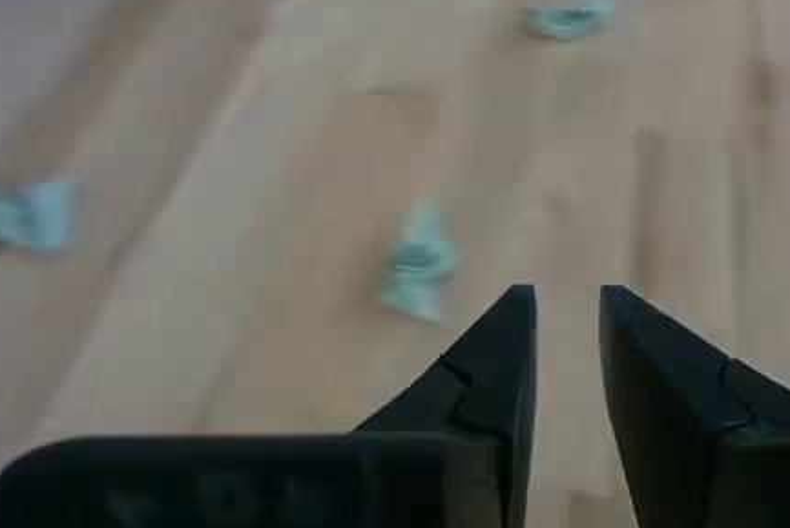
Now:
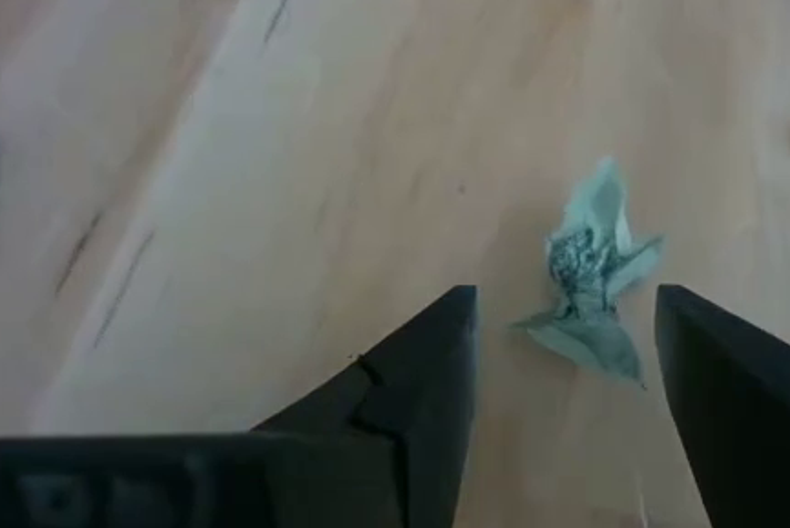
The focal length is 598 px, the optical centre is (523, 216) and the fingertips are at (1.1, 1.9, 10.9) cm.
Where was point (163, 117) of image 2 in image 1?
[173, 174]
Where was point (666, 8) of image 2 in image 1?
[488, 117]
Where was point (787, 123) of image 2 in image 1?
[549, 189]
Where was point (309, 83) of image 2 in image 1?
[263, 155]
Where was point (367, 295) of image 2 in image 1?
[281, 286]
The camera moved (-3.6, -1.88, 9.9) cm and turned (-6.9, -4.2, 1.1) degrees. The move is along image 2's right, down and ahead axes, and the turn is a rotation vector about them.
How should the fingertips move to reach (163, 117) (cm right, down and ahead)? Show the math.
Same point in image 1: (173, 174)
Lens distortion: small
Without the rotation = (173, 174) rotated by (6.9, 4.2, -1.1) degrees = (224, 110)
Shift in x = 224 - 163 = 61 px
Pixels from centre = 224 - 523 = -299 px
Depth = (focal length × move right - pixels from centre × move ahead) / shift = (598 × (-3.6) - (-299) × 9.9) / 61 = (-2152.8 - (-2960.1)) / 61 = 807.3 / 61 = 13.2 cm
Right of the camera = (x - centre x) × depth / focal length = (163 - 523) × 13.2 / 598 = -7.9 cm
Down from the camera = (y - centre y) × depth / focal length = (117 - 216) × 13.2 / 598 = -2.2 cm
From the fingertips = (right, down, depth) - fingertips = (-7.9, -2.2, 13.2) - (1.1, 1.9, 10.9) = (-9.0, -4.1, 2.3) cm
Would closing now pinch that exact spot? no
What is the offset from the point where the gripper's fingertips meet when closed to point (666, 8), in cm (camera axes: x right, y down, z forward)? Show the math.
Same point in image 1: (488, 117)
Lens distortion: small
Without the rotation = (488, 117) rotated by (6.9, 4.2, -1.1) degrees = (529, 42)
Shift in x = 529 - 666 = -137 px
Pixels from centre = 529 - 523 = 6 px
Depth = (focal length × move right - pixels from centre × move ahead) / shift = (598 × (-3.6) - 6 × 9.9) / (-137) = (-2152.8 - 59.4) / (-137) = -2212.2 / (-137) = 16.1 cm
Right of the camera = (x - centre x) × depth / focal length = (666 - 523) × 16.1 / 598 = 3.9 cm
Down from the camera = (y - centre y) × depth / focal length = (8 - 216) × 16.1 / 598 = -5.6 cm
From the fingertips = (right, down, depth) - fingertips = (3.9, -5.6, 16.1) - (1.1, 1.9, 10.9) = (2.8, -7.5, 5.2) cm
Would closing now pinch that exact spot? no
